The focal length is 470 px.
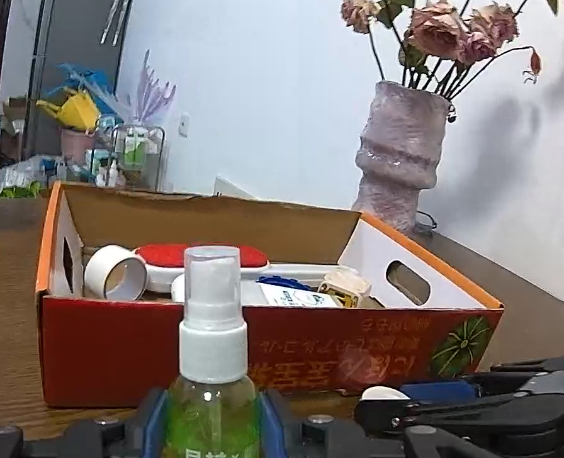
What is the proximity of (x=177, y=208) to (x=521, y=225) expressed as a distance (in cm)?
60.9

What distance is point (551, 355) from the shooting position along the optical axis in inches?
17.78

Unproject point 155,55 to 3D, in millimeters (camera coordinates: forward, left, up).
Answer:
(2271, 624, 915)

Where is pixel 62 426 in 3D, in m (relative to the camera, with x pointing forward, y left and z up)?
(0.209, 0.113, -0.101)

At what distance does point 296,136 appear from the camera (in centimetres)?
133.3

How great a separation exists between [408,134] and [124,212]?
443mm

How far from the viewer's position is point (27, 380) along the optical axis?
23.3cm

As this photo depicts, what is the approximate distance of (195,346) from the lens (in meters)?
0.121

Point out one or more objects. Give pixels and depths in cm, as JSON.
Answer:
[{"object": "green spray bottle", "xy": [213, 431], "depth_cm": 12.0}, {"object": "pink vase", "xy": [400, 161], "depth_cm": 69.2}, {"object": "red cardboard box", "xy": [281, 350], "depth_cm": 25.6}]

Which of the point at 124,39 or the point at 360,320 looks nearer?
the point at 360,320

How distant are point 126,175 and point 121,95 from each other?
0.886 meters

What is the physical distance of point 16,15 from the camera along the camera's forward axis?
3.638 m

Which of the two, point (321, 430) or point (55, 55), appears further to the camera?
point (55, 55)

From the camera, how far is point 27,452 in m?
0.081

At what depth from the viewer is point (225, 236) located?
0.465 metres

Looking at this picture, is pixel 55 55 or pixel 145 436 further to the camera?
pixel 55 55

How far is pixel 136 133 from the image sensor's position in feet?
6.424

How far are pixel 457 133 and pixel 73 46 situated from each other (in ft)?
8.400
